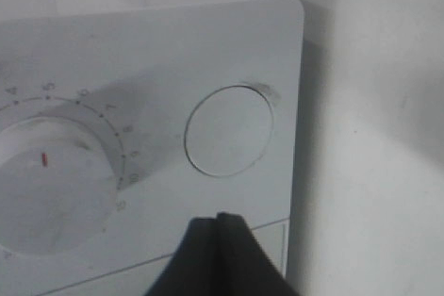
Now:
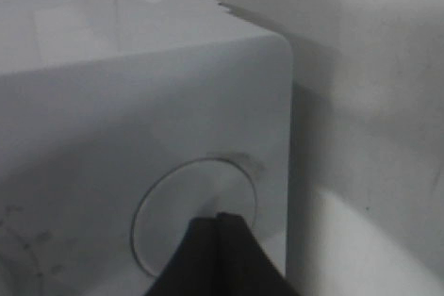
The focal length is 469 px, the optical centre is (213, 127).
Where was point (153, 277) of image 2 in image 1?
[199, 171]
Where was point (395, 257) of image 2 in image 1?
[370, 163]
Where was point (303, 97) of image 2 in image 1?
[310, 50]
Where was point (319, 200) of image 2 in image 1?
[317, 129]
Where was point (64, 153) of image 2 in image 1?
[146, 70]
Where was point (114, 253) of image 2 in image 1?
[171, 148]
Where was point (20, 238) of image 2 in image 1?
[113, 128]
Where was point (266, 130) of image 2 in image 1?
[283, 69]
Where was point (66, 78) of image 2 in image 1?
[152, 18]
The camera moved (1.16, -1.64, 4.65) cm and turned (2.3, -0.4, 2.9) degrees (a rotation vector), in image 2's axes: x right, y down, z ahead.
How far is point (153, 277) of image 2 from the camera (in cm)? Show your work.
Match in image 1: (199, 171)
Lens distortion: small
Corrected for the turn = (199, 171) rotated by (-2.3, 0.4, -2.9) degrees = (205, 191)
Shift in y = 191 − 277 = -86 px
Pixels from centre = 191 − 127 = 64 px
Depth = (focal length × move down − pixels from centre × move ahead) ÷ shift = (469 × (-1.64) − 64 × 4.65) ÷ (-86) = (-769.16 − 297.6) ÷ (-86) = -1066.76 ÷ (-86) = 12.4 cm
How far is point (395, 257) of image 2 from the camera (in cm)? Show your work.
Match in image 1: (370, 163)
Lens distortion: small
Corrected for the turn = (370, 163) rotated by (-2.3, 0.4, -2.9) degrees = (376, 174)
Shift in y = 174 − 257 = -83 px
Pixels from centre = 174 − 127 = 47 px
Depth = (focal length × move down − pixels from centre × move ahead) ÷ shift = (469 × (-1.64) − 47 × 4.65) ÷ (-83) = (-769.16 − 218.55) ÷ (-83) = -987.71 ÷ (-83) = 11.9 cm
